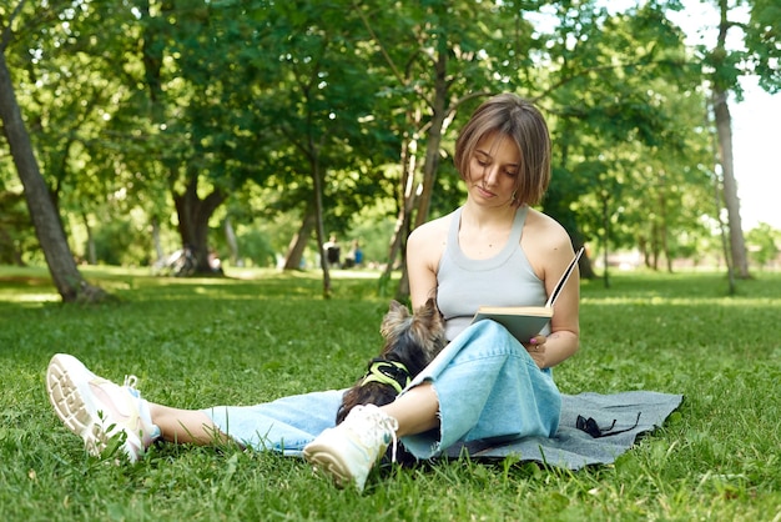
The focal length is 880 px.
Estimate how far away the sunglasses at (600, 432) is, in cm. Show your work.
Edges: (575, 426), (638, 424)
Physical span ≈ 27.7 cm
Apparent span = √((638 − 575)² + (426 − 424)²) = 63 px
Depth = focal length × physical span / apparent span = 880 × 27.7 / 63 = 386.9 cm
